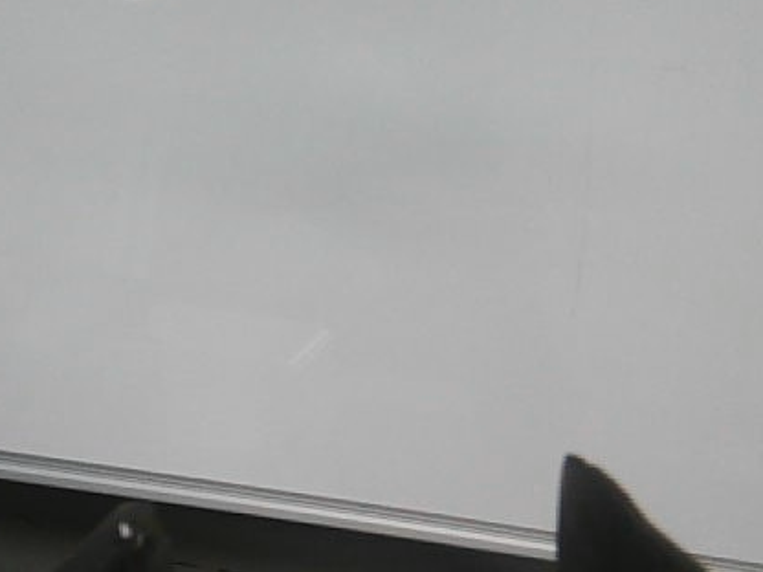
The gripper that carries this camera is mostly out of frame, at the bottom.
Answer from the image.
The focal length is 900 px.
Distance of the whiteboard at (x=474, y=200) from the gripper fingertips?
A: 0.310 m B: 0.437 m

A

